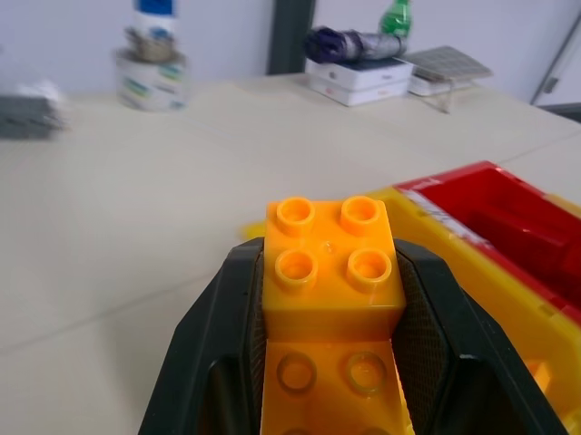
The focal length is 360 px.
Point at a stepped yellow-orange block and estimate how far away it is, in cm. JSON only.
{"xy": [331, 287], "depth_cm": 8.0}
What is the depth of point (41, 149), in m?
0.363
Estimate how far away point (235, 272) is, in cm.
7.7
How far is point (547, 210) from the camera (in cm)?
26.8
